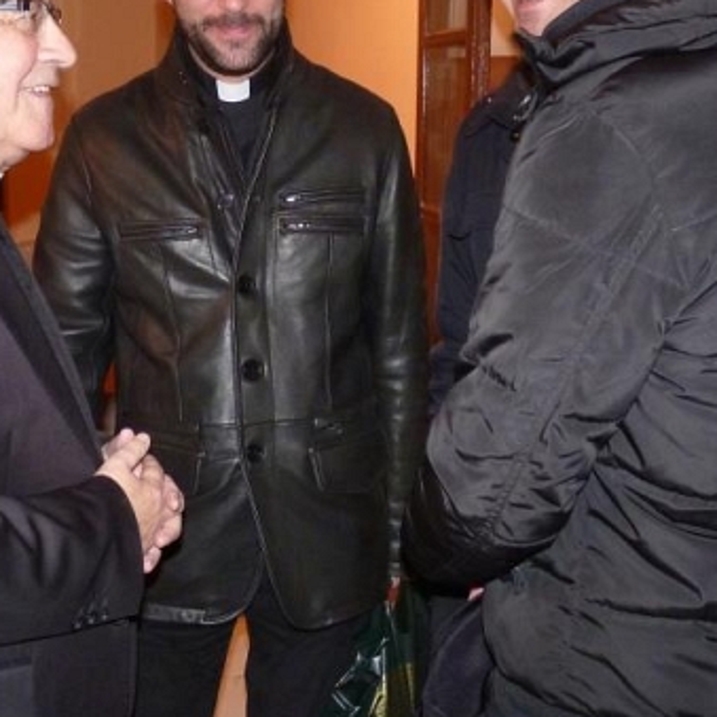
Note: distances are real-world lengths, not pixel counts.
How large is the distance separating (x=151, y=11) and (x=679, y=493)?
6208 millimetres

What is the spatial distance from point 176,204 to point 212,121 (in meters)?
0.15

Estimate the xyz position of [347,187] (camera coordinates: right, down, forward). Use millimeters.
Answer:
(-17, -269, 1929)

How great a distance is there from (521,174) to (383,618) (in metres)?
1.04

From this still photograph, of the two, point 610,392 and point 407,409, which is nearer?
point 610,392

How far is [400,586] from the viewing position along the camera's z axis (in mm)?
1997

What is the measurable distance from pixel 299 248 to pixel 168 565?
52 cm

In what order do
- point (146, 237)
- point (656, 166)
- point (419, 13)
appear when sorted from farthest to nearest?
point (419, 13), point (146, 237), point (656, 166)

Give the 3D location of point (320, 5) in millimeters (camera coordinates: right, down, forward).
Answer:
(-173, -1603, 5528)

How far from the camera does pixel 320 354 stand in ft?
6.26

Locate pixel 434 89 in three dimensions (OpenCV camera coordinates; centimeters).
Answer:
(22, -77, 349)

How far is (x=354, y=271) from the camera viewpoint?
1.94 meters

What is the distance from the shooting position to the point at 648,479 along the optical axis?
1128 millimetres

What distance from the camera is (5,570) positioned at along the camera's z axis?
1146 mm

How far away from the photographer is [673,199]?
3.41 ft

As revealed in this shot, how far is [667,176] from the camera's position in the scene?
1.04 meters

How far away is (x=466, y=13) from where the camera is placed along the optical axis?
3181 mm

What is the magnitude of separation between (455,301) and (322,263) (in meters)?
0.21

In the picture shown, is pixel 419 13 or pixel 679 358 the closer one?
pixel 679 358

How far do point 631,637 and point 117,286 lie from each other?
1044mm

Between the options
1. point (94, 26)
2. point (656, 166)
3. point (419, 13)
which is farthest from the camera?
point (94, 26)

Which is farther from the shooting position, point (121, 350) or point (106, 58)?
point (106, 58)

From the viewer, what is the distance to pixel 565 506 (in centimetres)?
114
